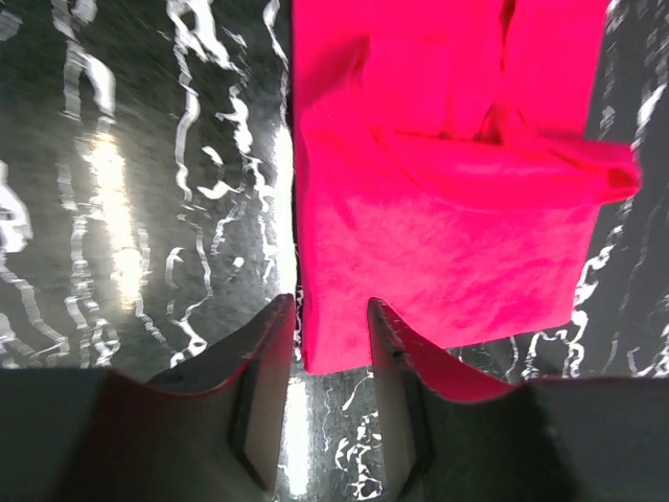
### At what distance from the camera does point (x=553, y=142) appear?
Roughly 9.8 inches.

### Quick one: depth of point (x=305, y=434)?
Roughly 13.1 inches.

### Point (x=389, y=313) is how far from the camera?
Roughly 5.0 inches.

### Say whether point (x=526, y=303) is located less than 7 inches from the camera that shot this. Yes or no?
No.

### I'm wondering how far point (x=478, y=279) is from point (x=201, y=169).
Roughly 8.1 inches.

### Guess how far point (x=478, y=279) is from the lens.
Roughly 11.8 inches.

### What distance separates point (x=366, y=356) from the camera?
Roughly 11.5 inches.

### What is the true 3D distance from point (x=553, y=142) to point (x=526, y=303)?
Roughly 5.1 inches.

